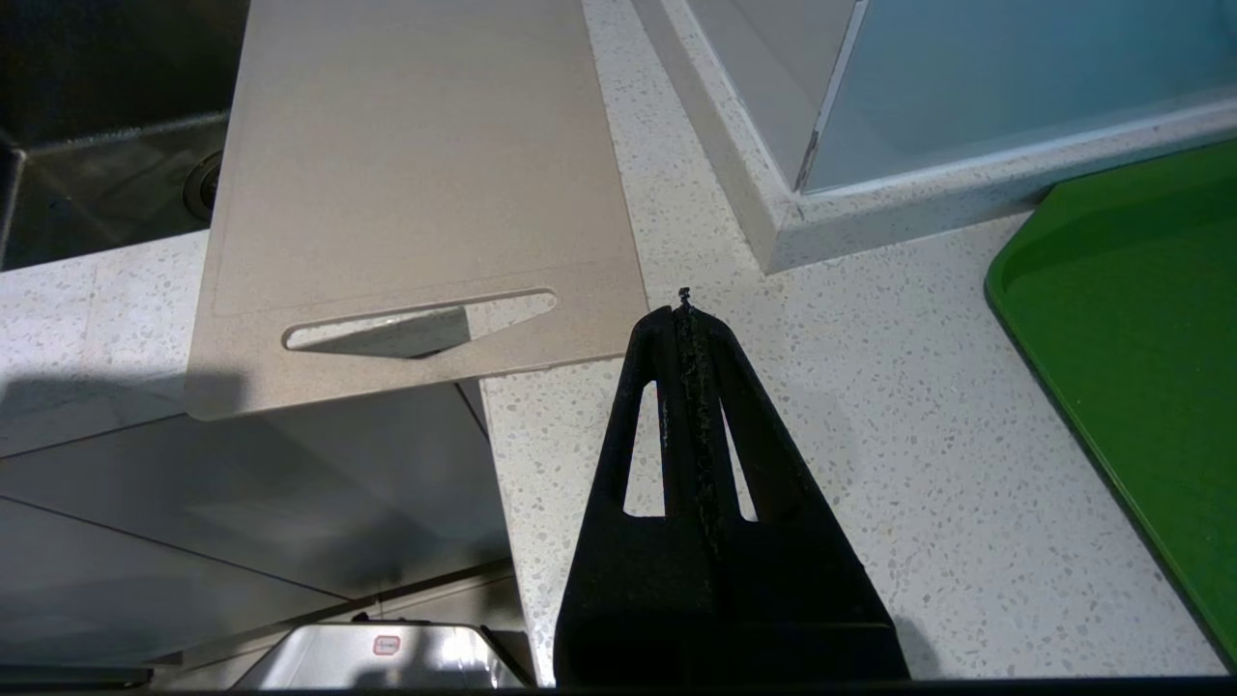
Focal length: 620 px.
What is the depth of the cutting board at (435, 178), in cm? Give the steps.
True span: about 26.7 cm
Edges: (215, 212), (613, 151)
Apparent span = sqrt((613 - 215)^2 + (212 - 151)^2) = 403 px
Depth = focal length * true span / apparent span = 620 * 26.7 / 403 = 41.1 cm
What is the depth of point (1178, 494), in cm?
28.1
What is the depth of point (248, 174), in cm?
42.4
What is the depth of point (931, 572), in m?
0.27
